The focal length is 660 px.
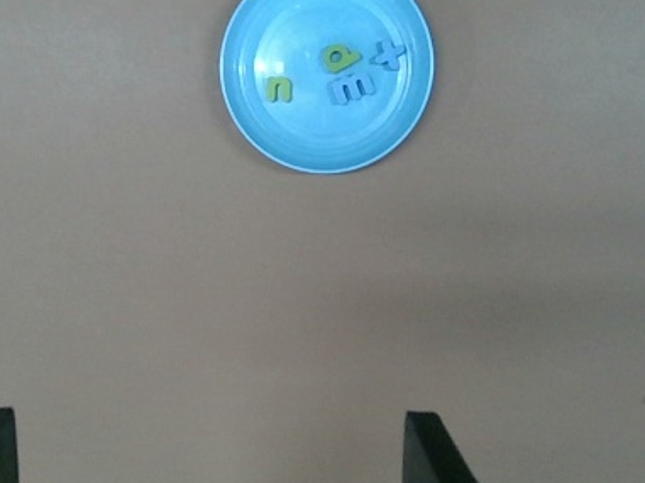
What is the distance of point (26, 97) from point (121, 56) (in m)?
0.105

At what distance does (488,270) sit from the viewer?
0.675 meters

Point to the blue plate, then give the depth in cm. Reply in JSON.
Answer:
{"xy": [329, 134], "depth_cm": 63.3}

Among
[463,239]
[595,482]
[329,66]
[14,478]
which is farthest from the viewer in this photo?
[595,482]

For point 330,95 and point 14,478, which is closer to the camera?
point 14,478

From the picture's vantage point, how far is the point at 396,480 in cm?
71.2

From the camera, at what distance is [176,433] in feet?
2.268

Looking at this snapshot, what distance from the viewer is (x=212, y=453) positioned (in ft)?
2.287

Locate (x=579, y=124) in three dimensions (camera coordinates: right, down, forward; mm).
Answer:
(246, -113, 653)

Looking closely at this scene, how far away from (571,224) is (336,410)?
0.984 feet

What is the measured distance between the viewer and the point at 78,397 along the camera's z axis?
0.679 m

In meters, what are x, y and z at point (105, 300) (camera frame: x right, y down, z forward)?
(-0.223, 0.061, 0.661)

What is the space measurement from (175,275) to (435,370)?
0.925 feet

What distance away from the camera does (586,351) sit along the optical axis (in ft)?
2.282

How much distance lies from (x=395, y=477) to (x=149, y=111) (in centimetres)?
45.4

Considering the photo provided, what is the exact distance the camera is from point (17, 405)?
2.222 feet

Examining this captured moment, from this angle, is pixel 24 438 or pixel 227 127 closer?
pixel 227 127

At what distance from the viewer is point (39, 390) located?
2.216ft
